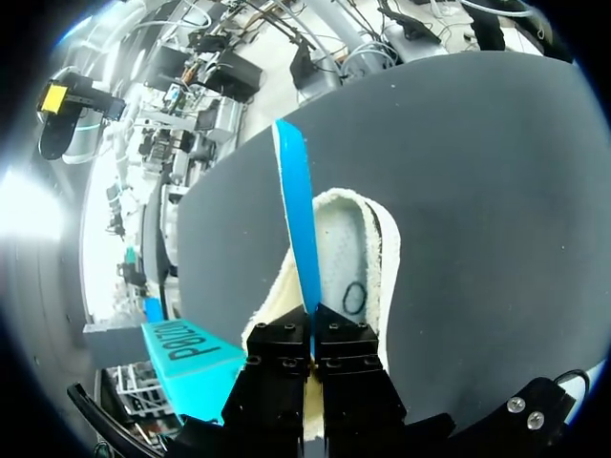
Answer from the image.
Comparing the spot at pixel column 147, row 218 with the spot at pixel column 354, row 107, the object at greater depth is the spot at pixel column 147, row 218.
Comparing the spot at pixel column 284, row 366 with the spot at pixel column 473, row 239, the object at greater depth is the spot at pixel column 473, row 239.
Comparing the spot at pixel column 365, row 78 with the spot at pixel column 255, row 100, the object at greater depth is the spot at pixel column 255, row 100.
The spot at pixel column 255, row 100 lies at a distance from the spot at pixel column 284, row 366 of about 2214 millimetres.
